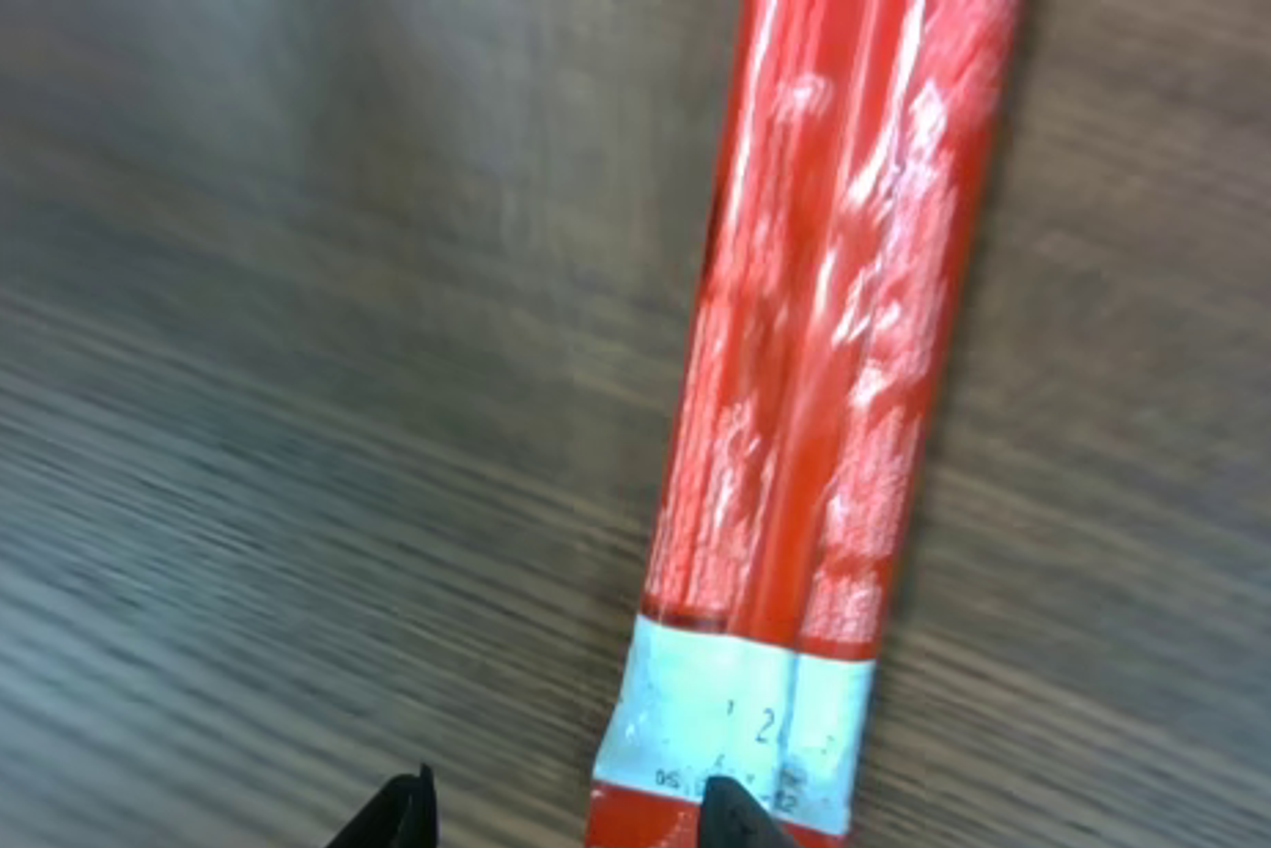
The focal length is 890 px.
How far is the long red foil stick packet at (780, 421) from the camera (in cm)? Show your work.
Real span: about 2.8 cm
Endpoints: (680, 401), (917, 448)
Apparent span = sqrt((917 - 680)^2 + (448 - 401)^2) = 242 px
Distance from the camera = focal length * real span / apparent span = 890 * 2.8 / 242 = 10.3 cm
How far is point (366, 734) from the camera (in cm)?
13.0
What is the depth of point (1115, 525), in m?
0.10
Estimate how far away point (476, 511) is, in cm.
12.1
